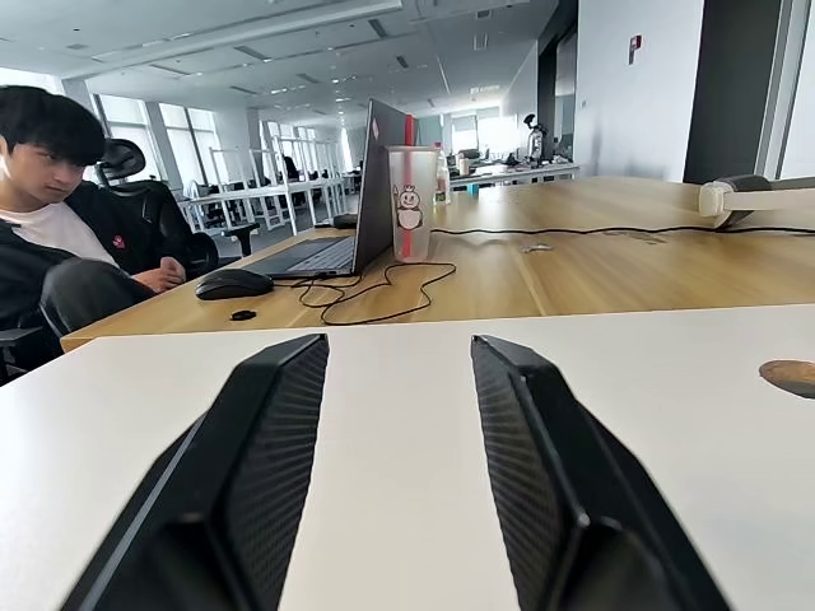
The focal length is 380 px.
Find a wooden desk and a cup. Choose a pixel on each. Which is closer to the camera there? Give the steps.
Wooden desk: at (611, 266), depth ≈ 48.0 cm
Cup: at (410, 203), depth ≈ 56.8 cm
Compare the depths: 48.0 < 56.8
Closer: wooden desk
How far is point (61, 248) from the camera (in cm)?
87.4
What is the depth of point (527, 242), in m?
0.66
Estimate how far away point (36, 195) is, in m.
0.83
